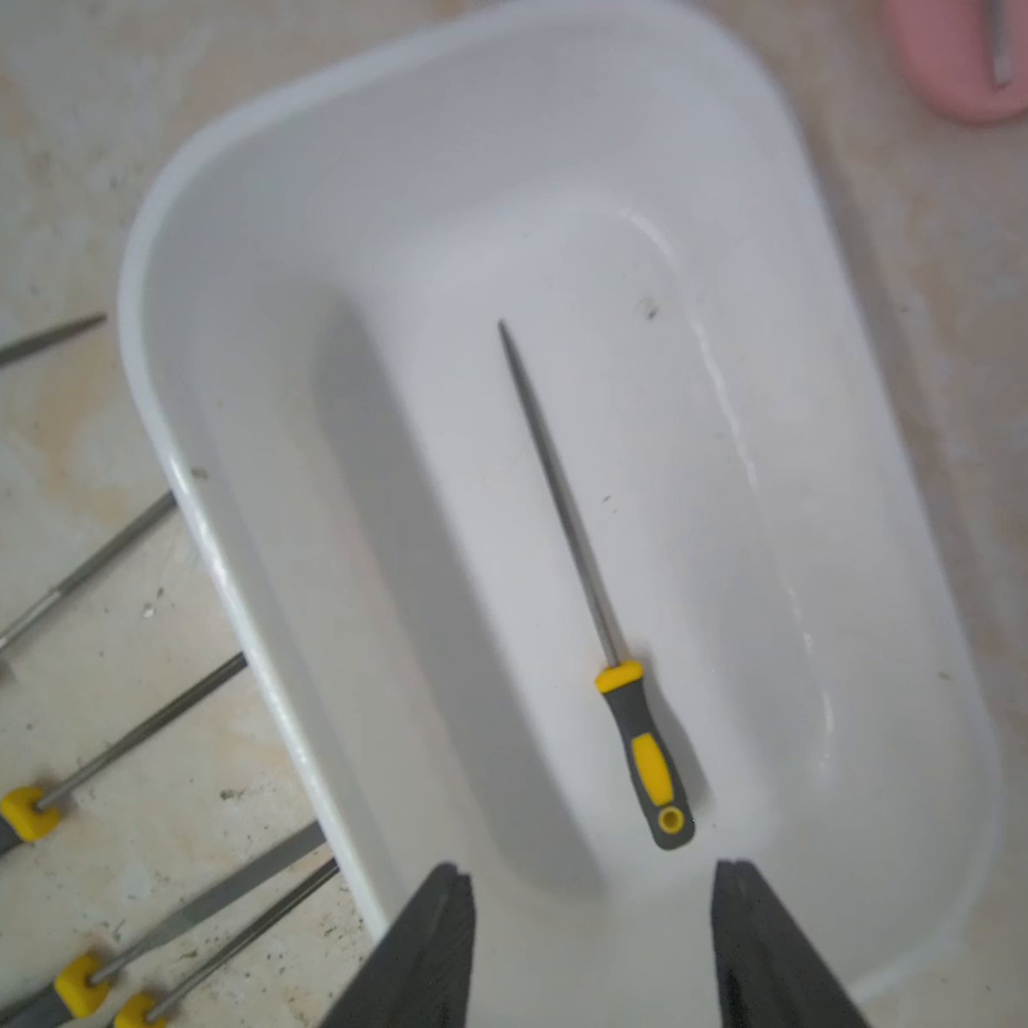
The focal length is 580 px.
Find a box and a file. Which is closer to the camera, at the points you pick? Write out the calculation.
Box: pixel (143, 267), depth ≈ 13.1 cm
File: pixel (567, 516), depth ≈ 19.7 cm
Comparison: 13.1 < 19.7
Closer to the camera: box
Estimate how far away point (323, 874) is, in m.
0.199
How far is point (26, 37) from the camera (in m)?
0.182
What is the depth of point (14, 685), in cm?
19.1
